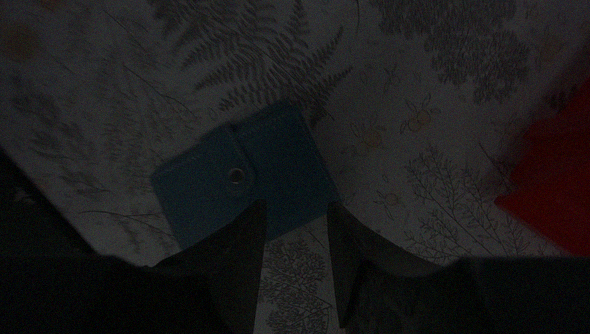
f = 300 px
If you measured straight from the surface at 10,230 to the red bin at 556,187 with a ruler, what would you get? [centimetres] 34.4 cm
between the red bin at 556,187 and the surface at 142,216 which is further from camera The surface at 142,216
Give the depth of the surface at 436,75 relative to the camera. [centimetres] 20.0 cm
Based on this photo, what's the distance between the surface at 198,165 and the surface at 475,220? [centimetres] 18.5 cm
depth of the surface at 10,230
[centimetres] 21.5 cm
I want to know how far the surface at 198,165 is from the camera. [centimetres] 18.6 cm
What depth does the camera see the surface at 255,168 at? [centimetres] 18.3 cm
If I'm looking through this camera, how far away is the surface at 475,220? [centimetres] 20.0 cm
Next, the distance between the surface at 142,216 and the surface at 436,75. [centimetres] 22.3 cm
